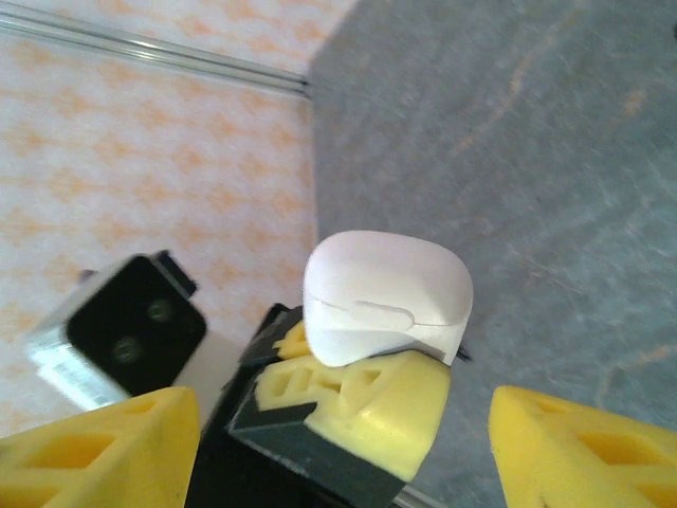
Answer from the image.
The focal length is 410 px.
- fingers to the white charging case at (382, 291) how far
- approx 29 mm
